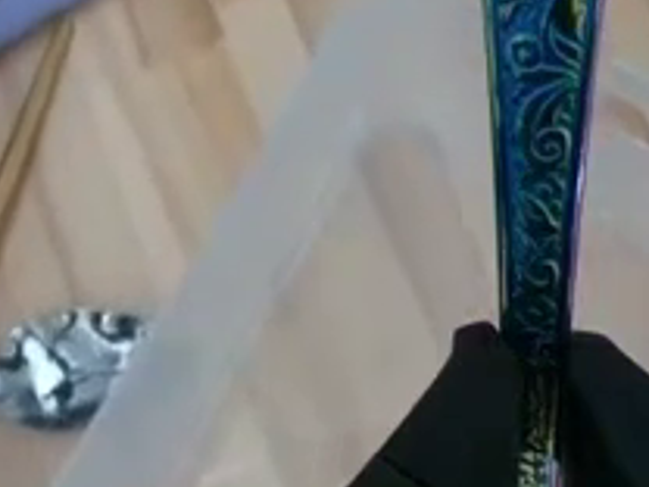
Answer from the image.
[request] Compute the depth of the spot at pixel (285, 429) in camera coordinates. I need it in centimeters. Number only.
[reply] 30.0
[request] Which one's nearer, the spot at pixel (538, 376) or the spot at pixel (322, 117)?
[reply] spot at pixel (538, 376)
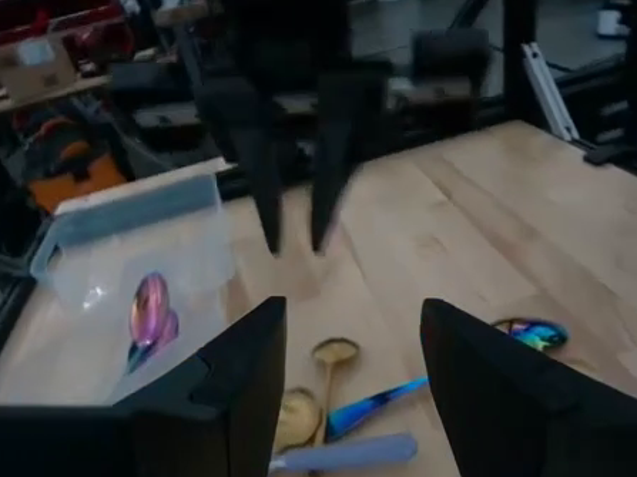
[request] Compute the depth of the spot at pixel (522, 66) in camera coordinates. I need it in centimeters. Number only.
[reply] 66.7
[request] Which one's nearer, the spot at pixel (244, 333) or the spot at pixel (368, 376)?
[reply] spot at pixel (244, 333)
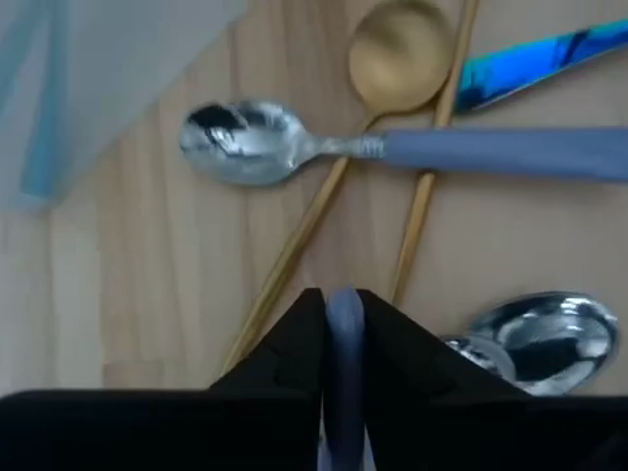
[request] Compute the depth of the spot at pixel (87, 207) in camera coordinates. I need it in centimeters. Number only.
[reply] 18.4
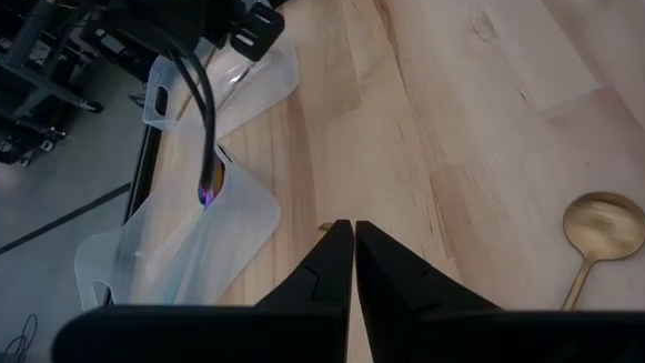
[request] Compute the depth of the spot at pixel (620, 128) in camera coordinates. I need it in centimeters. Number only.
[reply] 23.7
